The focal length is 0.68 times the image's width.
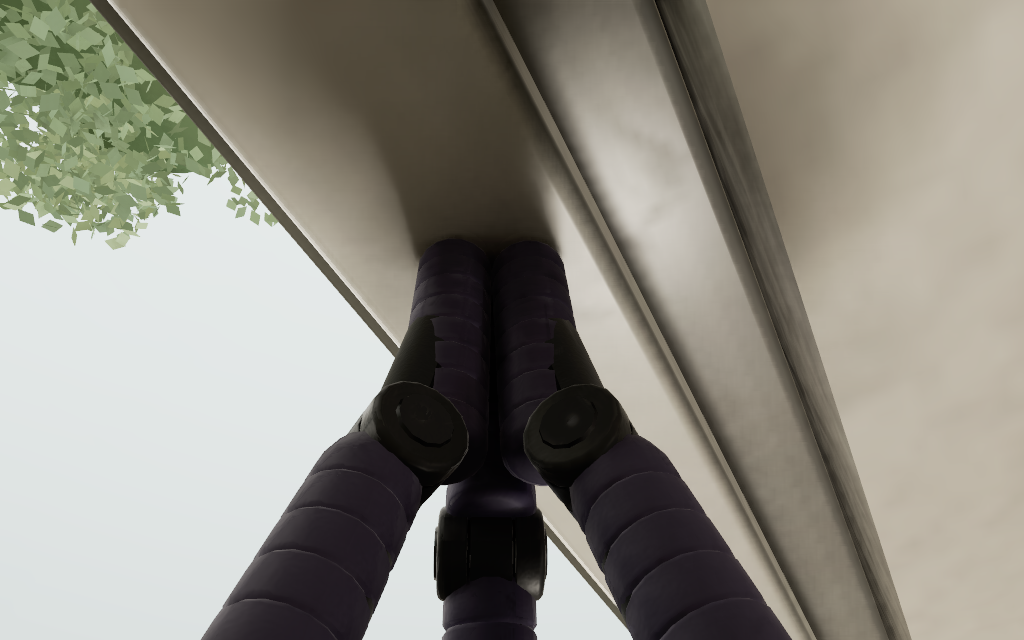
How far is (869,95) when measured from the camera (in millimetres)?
85

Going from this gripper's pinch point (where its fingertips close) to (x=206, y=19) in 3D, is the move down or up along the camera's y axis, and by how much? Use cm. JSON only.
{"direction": "up", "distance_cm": 4.4}

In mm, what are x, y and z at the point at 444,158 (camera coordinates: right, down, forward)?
(-12, -28, 121)

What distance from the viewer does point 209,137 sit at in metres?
0.123

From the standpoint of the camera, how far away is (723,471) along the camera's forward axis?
0.595ft

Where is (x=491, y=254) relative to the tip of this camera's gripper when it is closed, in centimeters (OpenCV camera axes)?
(0.0, -1.2, 0.4)

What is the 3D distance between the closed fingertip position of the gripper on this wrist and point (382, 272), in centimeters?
2.3

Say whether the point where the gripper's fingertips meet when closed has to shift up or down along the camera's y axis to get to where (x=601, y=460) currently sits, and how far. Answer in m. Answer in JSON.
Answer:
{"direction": "down", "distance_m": 0.018}

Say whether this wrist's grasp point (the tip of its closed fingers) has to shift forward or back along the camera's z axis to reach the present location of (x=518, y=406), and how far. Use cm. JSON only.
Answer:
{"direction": "back", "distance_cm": 3.0}

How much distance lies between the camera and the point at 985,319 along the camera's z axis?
4.26 inches

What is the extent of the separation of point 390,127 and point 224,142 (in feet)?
0.101

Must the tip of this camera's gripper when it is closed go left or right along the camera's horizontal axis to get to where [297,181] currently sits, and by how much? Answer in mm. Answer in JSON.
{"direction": "left", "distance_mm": 34}

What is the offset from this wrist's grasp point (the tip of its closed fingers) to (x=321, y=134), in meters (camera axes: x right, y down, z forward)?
(-0.028, -0.030, -0.012)

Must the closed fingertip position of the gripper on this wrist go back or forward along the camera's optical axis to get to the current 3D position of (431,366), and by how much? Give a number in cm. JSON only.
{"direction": "back", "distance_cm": 2.8}

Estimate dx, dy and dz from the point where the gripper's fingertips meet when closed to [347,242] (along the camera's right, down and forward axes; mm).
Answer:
(-27, -14, 1)

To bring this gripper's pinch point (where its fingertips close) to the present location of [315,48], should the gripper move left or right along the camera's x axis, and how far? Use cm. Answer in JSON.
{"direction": "left", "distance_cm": 2.7}

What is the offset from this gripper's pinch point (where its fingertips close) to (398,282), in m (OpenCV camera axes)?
(-0.018, -0.006, 0.007)

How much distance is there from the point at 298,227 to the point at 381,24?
1.64 inches

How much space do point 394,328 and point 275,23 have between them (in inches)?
2.42

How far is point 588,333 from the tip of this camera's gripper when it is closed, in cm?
2.6
